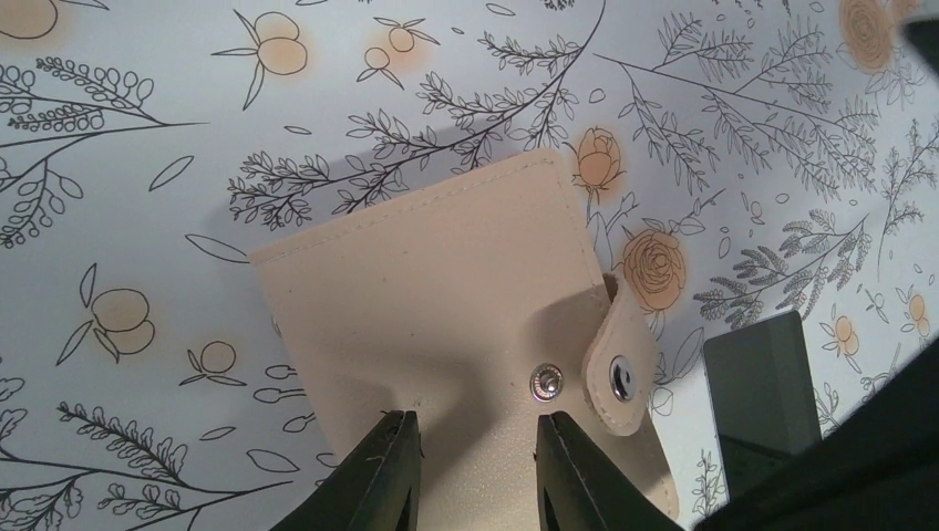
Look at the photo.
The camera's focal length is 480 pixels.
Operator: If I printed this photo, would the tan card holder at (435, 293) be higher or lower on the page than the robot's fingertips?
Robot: higher
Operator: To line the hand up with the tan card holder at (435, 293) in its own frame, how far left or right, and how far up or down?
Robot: left: 1.0 centimetres, up: 2.3 centimetres
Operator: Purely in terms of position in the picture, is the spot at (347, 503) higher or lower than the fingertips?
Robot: lower
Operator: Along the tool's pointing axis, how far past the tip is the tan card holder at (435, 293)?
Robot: 1.7 centimetres
